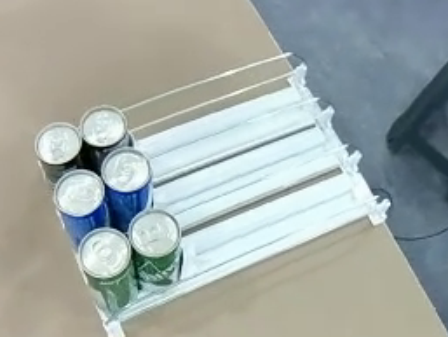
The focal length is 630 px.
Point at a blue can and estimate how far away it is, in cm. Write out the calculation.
Position in the image: (128, 175)
Opposite edges: (107, 193), (150, 185)
Span in pixels = √((150 − 107)² + (193 − 185)²) = 44 px
Actual span ≈ 4.5 cm
Distance from the camera = focal length × actual span ÷ span in pixels = 630 × 4.5 ÷ 44 = 64.4 cm
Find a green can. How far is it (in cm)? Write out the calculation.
Position in the image: (154, 231)
Opposite edges: (134, 250), (180, 246)
Span in pixels = √((180 − 134)² + (250 − 246)²) = 46 px
Actual span ≈ 4.6 cm
Distance from the camera = focal length × actual span ÷ span in pixels = 630 × 4.6 ÷ 46 = 63.0 cm
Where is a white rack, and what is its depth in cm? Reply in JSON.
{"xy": [255, 178], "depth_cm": 80.0}
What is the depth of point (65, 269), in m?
0.720
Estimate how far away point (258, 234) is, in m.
0.772
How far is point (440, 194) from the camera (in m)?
1.904
